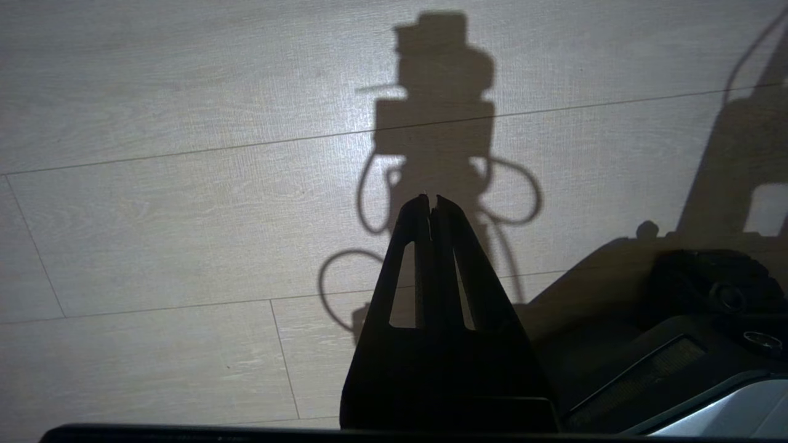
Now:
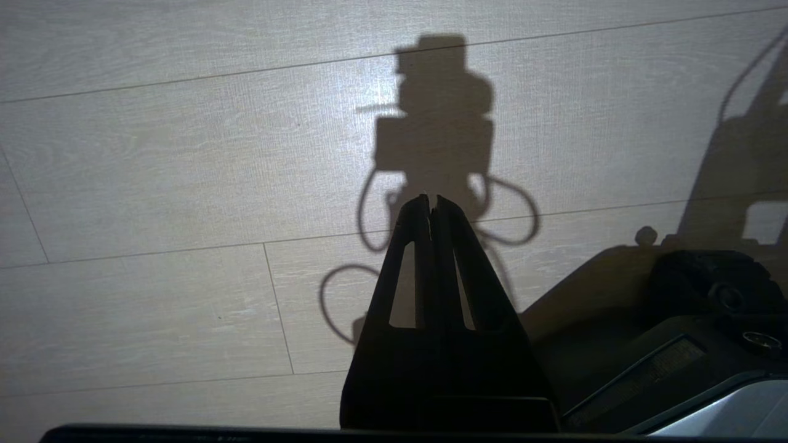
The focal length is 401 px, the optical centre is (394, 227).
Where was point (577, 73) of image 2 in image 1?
[567, 145]
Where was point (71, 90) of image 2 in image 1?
[87, 161]
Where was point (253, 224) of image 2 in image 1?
[261, 282]
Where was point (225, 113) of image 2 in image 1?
[233, 182]
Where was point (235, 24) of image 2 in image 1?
[243, 102]
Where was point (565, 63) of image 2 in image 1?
[556, 136]
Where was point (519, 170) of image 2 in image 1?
[513, 233]
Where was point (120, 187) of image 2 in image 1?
[134, 249]
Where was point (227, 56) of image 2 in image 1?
[235, 130]
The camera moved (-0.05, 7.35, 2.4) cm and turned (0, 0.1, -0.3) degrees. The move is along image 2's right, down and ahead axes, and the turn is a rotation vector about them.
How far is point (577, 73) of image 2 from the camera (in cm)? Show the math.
Match in image 1: (567, 145)
Lens distortion: small
With the camera's turn undone = (567, 145) rotated by (0, -0.1, 0.3) degrees = (567, 146)
Disparity in y = 146 - 73 = 73 px
Pixels from centre = 146 - 227 = -81 px
Depth = (focal length * move down - pixels from centre * move ahead) / disparity = (401 * 7.35 - (-81) * 2.4) / 73 = (2947.35 - (-194.4)) / 73 = 3141.75 / 73 = 43.0 cm
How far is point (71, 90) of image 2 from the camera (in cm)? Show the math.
Match in image 1: (87, 161)
Lens distortion: small
With the camera's turn undone = (87, 161) rotated by (0, -0.1, 0.3) degrees = (86, 159)
Disparity in y = 159 - 90 = 69 px
Pixels from centre = 159 - 227 = -68 px
Depth = (focal length * move down - pixels from centre * move ahead) / disparity = (401 * 7.35 - (-68) * 2.4) / 69 = (2947.35 - (-163.2)) / 69 = 3110.55 / 69 = 45.1 cm
